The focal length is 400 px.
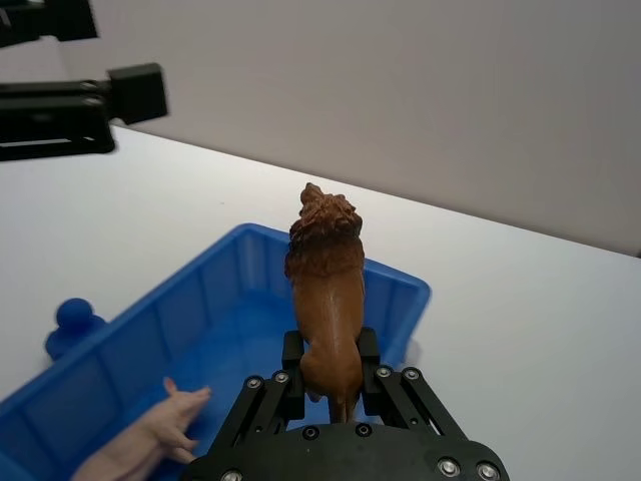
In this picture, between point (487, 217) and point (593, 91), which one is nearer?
point (593, 91)

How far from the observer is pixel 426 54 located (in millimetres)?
463

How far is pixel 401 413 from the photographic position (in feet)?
0.408

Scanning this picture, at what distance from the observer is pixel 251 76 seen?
582 millimetres

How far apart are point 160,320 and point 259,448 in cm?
20.5

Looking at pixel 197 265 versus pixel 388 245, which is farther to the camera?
pixel 388 245

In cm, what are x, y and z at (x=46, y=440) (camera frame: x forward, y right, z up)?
(22.5, -15.7, -11.5)

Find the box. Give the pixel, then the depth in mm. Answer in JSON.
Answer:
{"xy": [181, 321], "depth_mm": 306}

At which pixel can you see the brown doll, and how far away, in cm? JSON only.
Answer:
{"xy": [326, 272], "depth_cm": 16.2}

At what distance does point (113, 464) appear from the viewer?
0.222 m

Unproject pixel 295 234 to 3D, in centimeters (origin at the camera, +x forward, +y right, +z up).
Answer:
(16.6, -1.0, 0.3)

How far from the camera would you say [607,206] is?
45.5 centimetres

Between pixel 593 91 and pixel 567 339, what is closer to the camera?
pixel 567 339

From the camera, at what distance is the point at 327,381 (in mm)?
148

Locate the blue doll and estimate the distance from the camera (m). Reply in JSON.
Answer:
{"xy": [75, 323], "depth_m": 0.307}

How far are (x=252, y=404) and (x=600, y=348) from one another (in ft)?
1.148

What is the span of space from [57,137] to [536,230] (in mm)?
526

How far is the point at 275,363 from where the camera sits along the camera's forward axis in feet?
1.057

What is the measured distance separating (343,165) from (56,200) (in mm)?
391

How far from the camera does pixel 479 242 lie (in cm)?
47.3
